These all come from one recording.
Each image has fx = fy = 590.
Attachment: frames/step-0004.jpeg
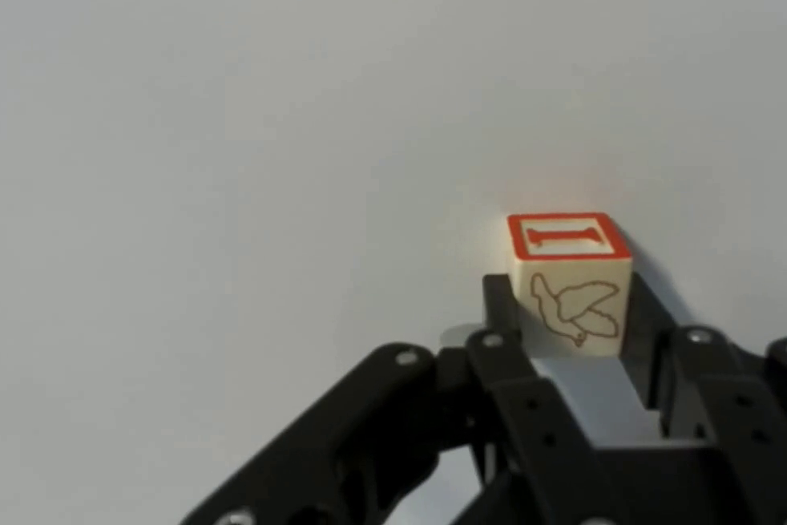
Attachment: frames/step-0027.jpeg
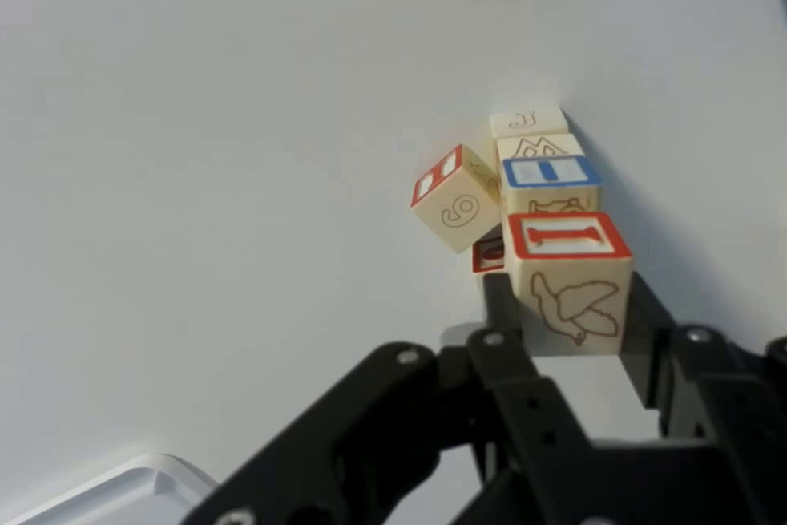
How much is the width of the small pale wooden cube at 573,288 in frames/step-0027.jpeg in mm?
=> 31 millimetres.
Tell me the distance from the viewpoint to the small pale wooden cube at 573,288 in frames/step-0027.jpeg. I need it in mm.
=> 154 millimetres.
